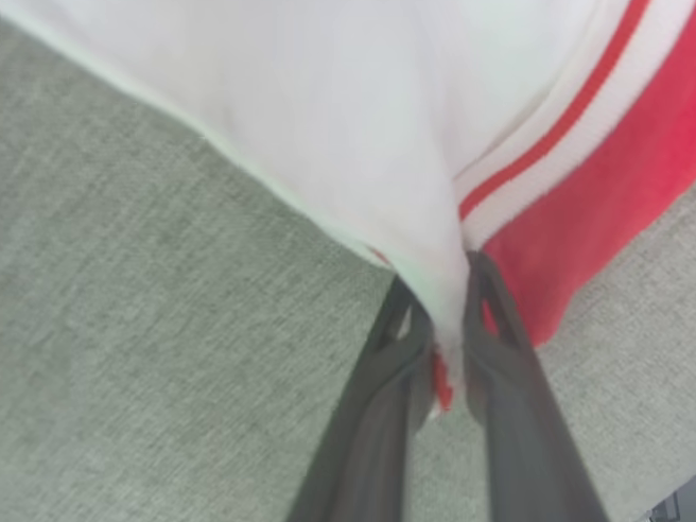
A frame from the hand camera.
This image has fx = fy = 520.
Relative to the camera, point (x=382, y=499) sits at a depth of 6 centimeters.
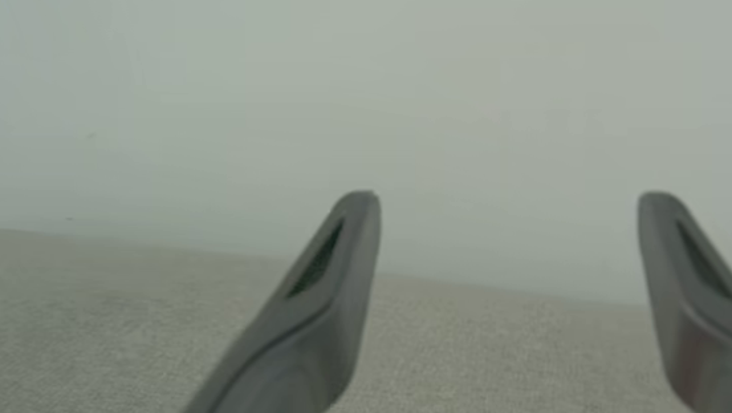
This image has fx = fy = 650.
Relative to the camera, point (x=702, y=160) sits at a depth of 54 centimeters.
